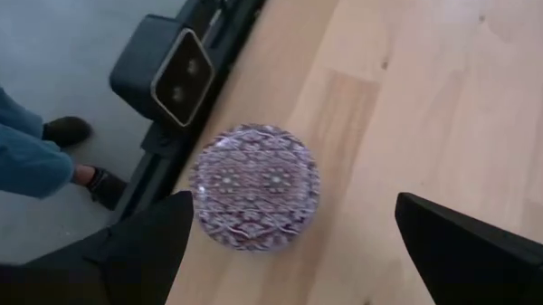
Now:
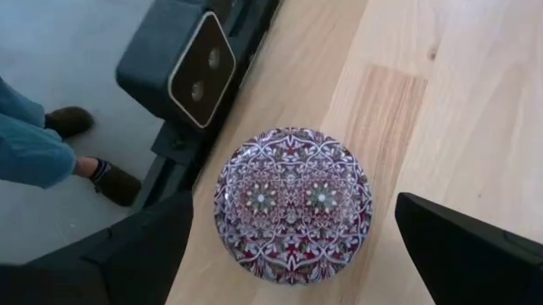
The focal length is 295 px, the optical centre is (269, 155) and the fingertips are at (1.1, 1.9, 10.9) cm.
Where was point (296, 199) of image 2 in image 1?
[255, 181]
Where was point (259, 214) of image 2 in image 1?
[225, 193]
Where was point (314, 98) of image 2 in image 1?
[282, 100]
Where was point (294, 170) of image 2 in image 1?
[255, 157]
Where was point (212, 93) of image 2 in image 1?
[191, 96]
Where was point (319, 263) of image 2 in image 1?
[273, 233]
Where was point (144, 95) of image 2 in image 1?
[134, 99]
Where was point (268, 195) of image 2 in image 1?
[233, 177]
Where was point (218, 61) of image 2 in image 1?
[197, 69]
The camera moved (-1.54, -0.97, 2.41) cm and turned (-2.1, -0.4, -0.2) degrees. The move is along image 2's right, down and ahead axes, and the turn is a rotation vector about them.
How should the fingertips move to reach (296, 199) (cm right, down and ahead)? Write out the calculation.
Same point in image 1: (255, 181)
Lens distortion: small
Without the rotation = (255, 181) rotated by (2.1, 0.4, 0.2) degrees = (257, 170)
Shift in x = 257 − 296 = -39 px
Pixels from centre = 257 − 269 = -12 px
Depth = (focal length × move right − pixels from centre × move ahead) / shift = (295 × (-1.54) − (-12) × 2.41) / (-39) = (-454.3 − (-28.92)) / (-39) = -425.38 / (-39) = 10.9 cm
Right of the camera = (x − centre x) × depth / focal length = (296 − 269) × 10.9 / 295 = 1.0 cm
Down from the camera = (y − centre y) × depth / focal length = (199 − 155) × 10.9 / 295 = 1.6 cm
From the fingertips = (right, down, depth) − fingertips = (1.0, 1.6, 10.9) − (1.1, 1.9, 10.9) = (-0.1, -0.3, 0.0) cm
Is that point where the fingertips would close? yes
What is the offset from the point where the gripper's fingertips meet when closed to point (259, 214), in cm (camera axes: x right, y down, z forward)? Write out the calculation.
Same point in image 1: (225, 193)
Lens distortion: small
Without the rotation = (225, 193) rotated by (2.1, 0.4, 0.2) degrees = (227, 182)
Shift in x = 227 − 259 = -32 px
Pixels from centre = 227 − 269 = -42 px
Depth = (focal length × move right − pixels from centre × move ahead) / shift = (295 × (-1.54) − (-42) × 2.41) / (-32) = (-454.3 − (-101.22)) / (-32) = -353.08 / (-32) = 11.0 cm
Right of the camera = (x − centre x) × depth / focal length = (259 − 269) × 11.0 / 295 = -0.4 cm
Down from the camera = (y − centre y) × depth / focal length = (214 − 155) × 11.0 / 295 = 2.2 cm
From the fingertips = (right, down, depth) − fingertips = (-0.4, 2.2, 11.0) − (1.1, 1.9, 10.9) = (-1.5, 0.3, 0.1) cm
Is that point where the fingertips would close? yes
